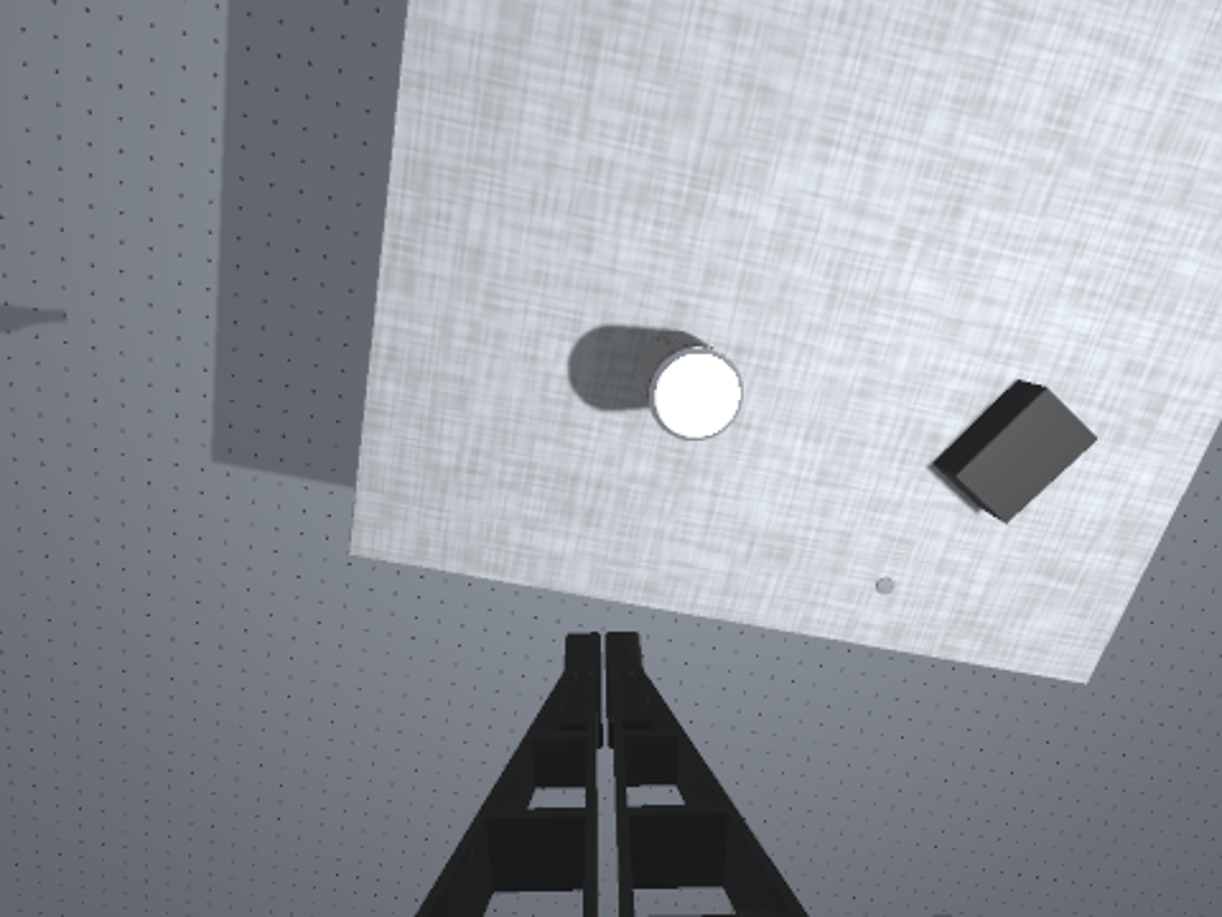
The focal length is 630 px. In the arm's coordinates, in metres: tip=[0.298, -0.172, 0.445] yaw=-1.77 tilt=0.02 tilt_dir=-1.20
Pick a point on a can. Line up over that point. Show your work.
Can: pixel (688, 385)
Spot straight below the gripper: (587, 372)
Offset right in the picture: about 0.069 m
Offset up in the picture: about 0.009 m (measured parallel to the ground, though from here the point appears below the landing spot)
Picture right, in the arm's axes = (cos(yaw), sin(yaw)) = (cos(-1.77), sin(-1.77)) = (-0.198, -0.980)
Picture up, in the arm's axes = (-sin(yaw), cos(yaw)) = (0.980, -0.198)
Move = offset right * picture right + offset up * picture up = 0.069 * (-0.198, -0.980) + 0.009 * (0.980, -0.198) = (-0.005, -0.069) m
Target = tip + move = (0.298, -0.172) + (-0.005, -0.069) = (0.293, -0.241) m
Distance to move = sqrt((-0.005)^2 + (-0.069)^2) = 0.069 m
Lined up to begin with (within 0.02 m)? 0.069 >= 0.02, so no
